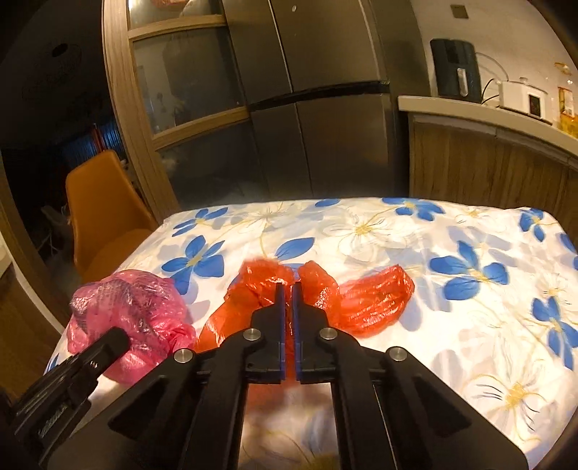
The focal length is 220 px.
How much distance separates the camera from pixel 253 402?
0.390 feet

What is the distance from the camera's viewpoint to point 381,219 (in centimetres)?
27.3

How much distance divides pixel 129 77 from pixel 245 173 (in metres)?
0.828

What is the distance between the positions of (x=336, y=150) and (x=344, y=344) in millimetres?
783

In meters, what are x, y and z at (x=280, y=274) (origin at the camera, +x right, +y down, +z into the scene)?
(-0.004, 0.023, 0.137)

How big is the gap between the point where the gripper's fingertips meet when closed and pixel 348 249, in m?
0.126

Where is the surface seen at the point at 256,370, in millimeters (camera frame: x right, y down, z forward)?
(-11, 46, 66)

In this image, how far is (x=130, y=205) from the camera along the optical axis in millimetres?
924

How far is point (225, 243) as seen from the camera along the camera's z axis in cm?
29.3

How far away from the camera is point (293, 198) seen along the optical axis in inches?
43.52

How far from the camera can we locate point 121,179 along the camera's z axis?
0.876 m

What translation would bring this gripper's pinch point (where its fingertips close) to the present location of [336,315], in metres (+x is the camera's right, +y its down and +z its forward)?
(0.029, 0.011, -0.002)

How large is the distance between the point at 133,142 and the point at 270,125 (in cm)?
63.1

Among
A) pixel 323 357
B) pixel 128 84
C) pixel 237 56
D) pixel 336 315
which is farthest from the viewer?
pixel 237 56

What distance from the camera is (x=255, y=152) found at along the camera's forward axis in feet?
3.818

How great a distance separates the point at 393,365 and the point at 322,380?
0.083ft

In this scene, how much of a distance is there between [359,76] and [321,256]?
1.989 feet

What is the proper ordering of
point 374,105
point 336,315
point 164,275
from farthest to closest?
point 374,105, point 164,275, point 336,315

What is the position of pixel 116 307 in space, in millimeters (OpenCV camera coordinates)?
(-114, 47, 111)

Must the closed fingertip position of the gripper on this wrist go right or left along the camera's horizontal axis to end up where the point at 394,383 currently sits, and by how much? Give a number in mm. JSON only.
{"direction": "right", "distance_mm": 33}

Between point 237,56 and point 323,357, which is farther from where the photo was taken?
point 237,56

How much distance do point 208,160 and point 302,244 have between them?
95.4 centimetres

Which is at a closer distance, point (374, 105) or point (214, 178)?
point (374, 105)

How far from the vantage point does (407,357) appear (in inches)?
2.48

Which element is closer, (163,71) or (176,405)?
(176,405)

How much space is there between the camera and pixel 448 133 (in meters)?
0.520

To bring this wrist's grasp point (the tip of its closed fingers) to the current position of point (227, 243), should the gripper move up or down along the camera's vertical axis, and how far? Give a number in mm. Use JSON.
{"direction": "up", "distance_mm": 28}
